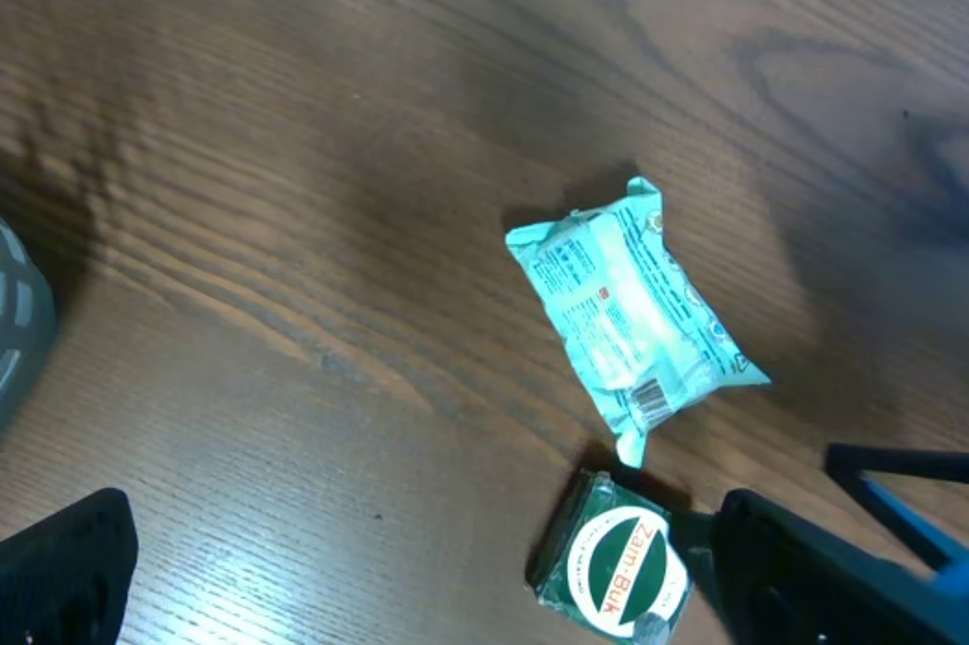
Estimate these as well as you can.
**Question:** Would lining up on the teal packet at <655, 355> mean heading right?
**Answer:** yes

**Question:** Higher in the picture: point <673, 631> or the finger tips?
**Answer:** the finger tips

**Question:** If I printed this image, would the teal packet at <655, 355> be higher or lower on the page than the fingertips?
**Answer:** higher

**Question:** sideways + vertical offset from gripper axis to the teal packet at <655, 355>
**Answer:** right 0.108 meters and down 0.065 meters

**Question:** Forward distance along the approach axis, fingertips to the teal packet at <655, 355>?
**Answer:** roughly 0.165 meters

